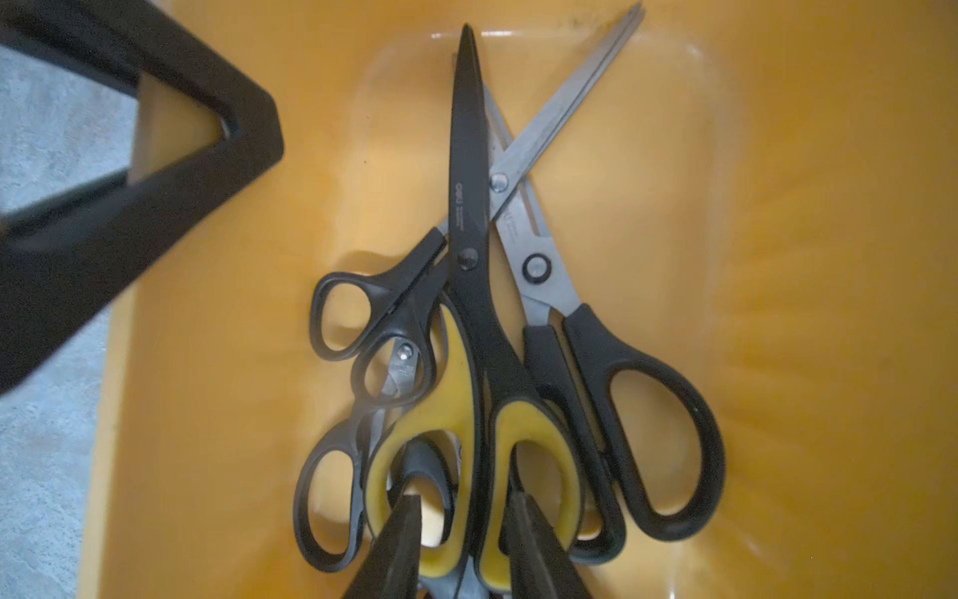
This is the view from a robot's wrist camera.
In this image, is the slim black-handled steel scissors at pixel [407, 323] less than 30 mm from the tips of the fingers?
No.
